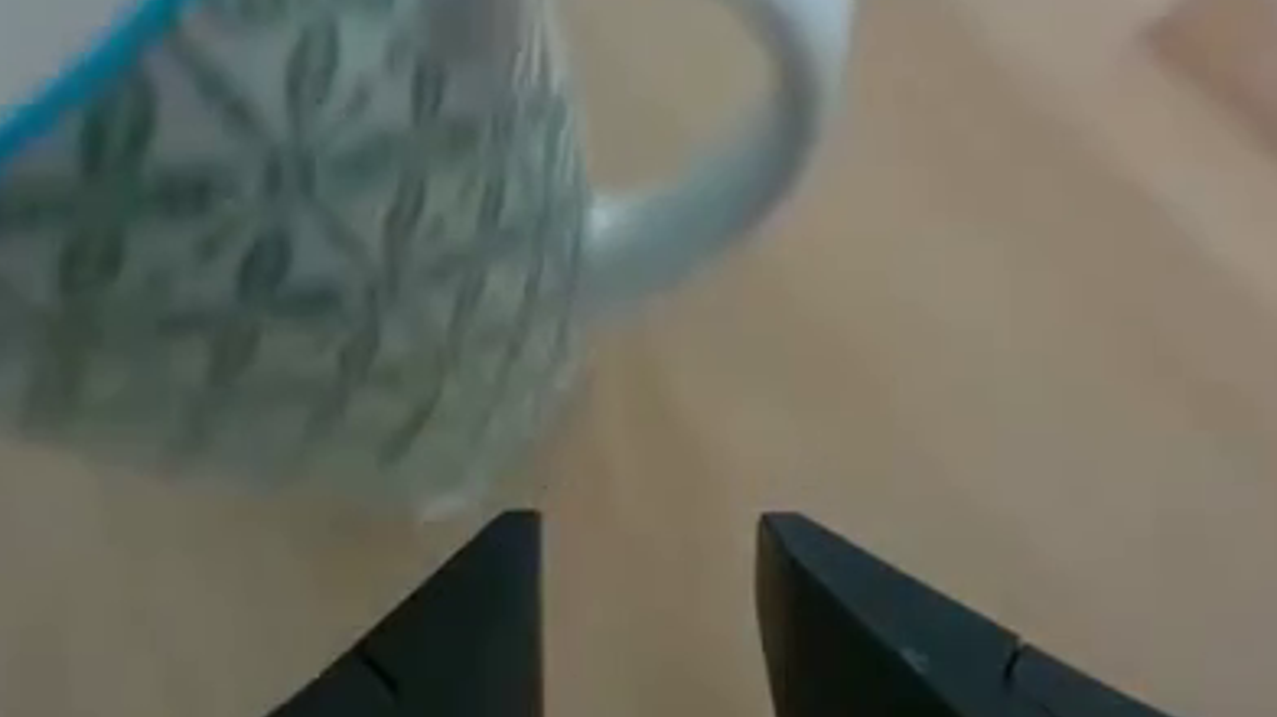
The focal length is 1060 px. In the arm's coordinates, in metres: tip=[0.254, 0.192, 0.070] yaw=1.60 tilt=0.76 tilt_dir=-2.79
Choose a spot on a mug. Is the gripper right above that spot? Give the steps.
Mug: pixel (63, 135)
Where the gripper would land: (778, 645)
Offset right in the picture ≈ -0.025 m
Offset up in the picture ≈ 0.015 m
Picture right, in the arm's axes = (cos(yaw), sin(yaw)) = (cos(1.60), sin(1.60)) = (-0.029, 1.000)
Picture up, in the arm's axes = (-sin(yaw), cos(yaw)) = (-1.000, -0.029)
Move = offset right · picture right + offset up · picture up = -0.025 · (-0.029, 1.000) + 0.015 · (-1.000, -0.029) = (-0.014, -0.025) m
New position = tip + move = (0.254, 0.192) + (-0.014, -0.025) = (0.240, 0.167) m
Length of the move = √((-0.014)² + (-0.025)²) = 0.029 m
Lined up (within 0.02 m)? 0.029 ≥ 0.02, so no
